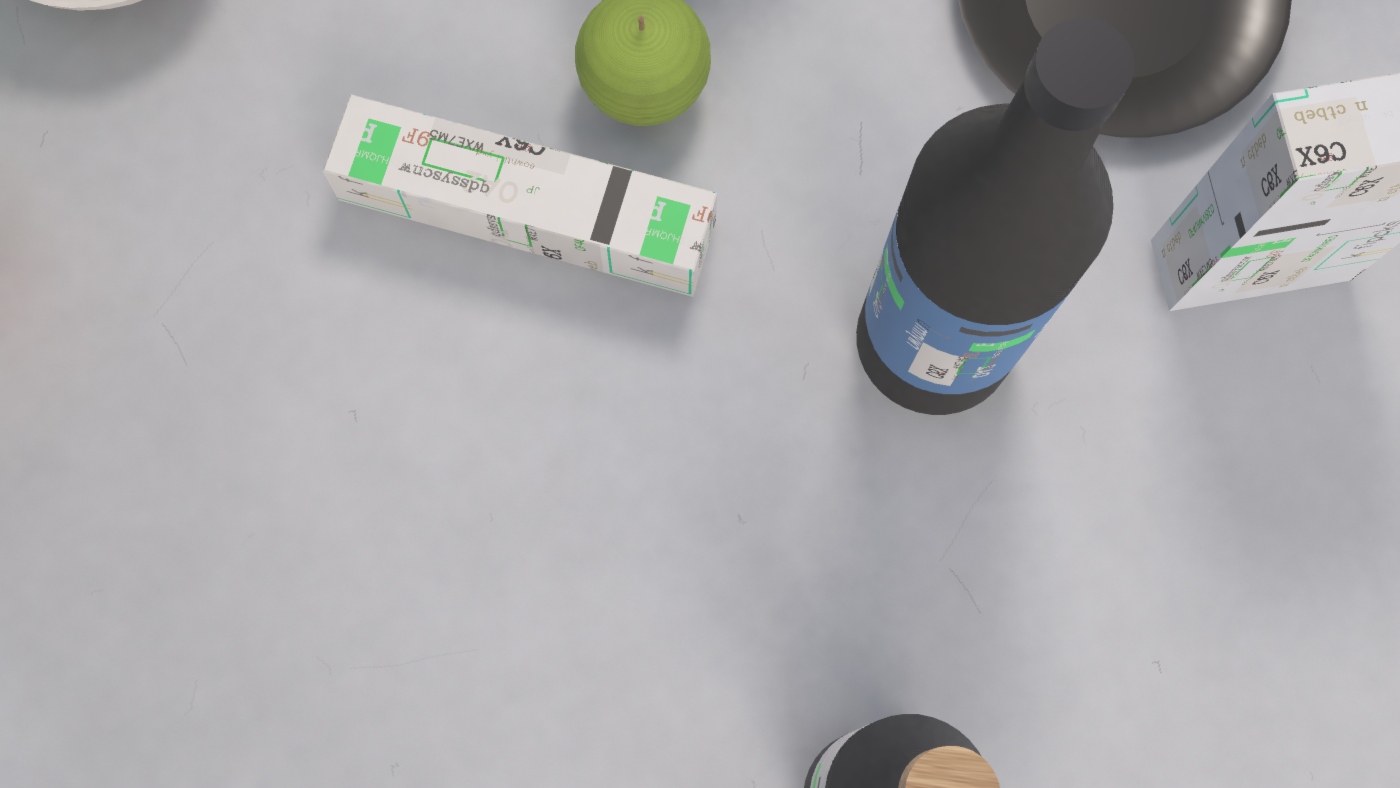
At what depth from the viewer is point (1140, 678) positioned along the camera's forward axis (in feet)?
2.468

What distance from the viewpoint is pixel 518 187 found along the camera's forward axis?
0.765 metres

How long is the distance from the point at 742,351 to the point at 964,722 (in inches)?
7.89

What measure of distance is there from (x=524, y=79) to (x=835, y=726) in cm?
34.9

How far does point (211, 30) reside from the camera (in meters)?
0.825

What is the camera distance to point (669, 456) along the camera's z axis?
2.542 feet

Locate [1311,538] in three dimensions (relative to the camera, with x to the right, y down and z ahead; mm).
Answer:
(285, 67, 769)

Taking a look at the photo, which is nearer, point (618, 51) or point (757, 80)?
point (618, 51)

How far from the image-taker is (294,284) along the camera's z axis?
793 millimetres

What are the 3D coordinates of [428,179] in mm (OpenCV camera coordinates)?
(-126, -100, 765)

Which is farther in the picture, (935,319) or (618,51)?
(618,51)

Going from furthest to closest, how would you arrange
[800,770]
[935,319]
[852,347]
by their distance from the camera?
1. [852,347]
2. [800,770]
3. [935,319]

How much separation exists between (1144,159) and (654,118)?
0.243 metres

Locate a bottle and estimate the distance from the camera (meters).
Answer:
(996, 227), 0.576 meters

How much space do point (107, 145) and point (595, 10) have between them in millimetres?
251

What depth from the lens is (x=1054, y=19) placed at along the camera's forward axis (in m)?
0.828

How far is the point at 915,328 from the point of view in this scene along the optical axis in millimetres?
676

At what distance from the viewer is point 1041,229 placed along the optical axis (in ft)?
1.879
